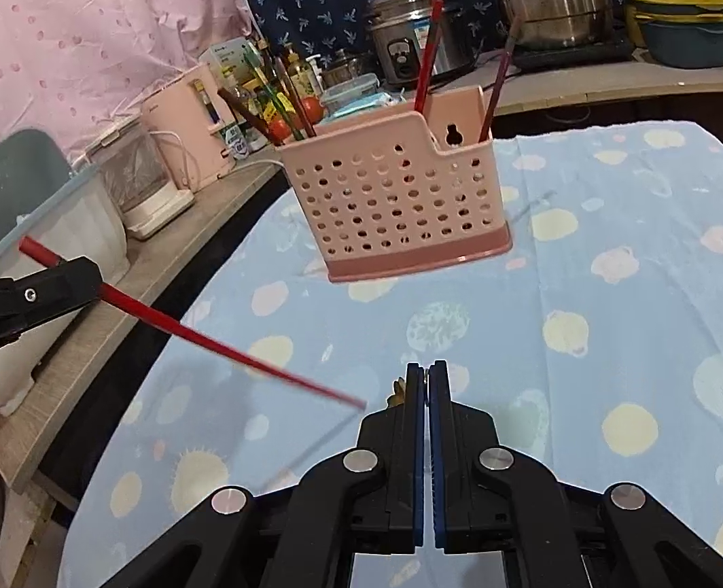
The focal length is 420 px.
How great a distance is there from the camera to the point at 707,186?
316mm

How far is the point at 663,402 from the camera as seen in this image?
19.5 cm

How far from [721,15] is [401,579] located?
3.045 ft

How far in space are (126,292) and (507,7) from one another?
92.4 cm

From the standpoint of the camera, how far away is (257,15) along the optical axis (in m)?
1.213

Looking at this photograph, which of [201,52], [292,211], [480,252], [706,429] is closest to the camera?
[706,429]

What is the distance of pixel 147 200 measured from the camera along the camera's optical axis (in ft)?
2.386

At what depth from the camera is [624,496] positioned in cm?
5.8

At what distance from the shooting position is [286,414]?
315mm

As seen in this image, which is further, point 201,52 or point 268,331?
point 201,52

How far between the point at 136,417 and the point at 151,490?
105mm

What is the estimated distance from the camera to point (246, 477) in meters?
0.280

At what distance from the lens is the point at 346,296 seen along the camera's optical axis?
0.395m

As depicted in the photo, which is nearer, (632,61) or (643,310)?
(643,310)

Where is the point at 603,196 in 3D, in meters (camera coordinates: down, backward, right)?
(-0.099, -0.371, 0.244)

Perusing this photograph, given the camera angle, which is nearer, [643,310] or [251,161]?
[643,310]

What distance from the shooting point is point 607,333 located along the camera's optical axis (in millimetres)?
250

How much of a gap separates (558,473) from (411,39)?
97.4cm

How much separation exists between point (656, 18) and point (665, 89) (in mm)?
173

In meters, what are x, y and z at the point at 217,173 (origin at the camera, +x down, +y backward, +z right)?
(-0.252, -0.849, -0.317)

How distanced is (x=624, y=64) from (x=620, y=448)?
2.716 ft

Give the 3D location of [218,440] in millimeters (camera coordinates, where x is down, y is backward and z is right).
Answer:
(119, -319, -120)

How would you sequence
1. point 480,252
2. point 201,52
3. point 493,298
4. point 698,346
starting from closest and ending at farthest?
point 698,346
point 493,298
point 480,252
point 201,52
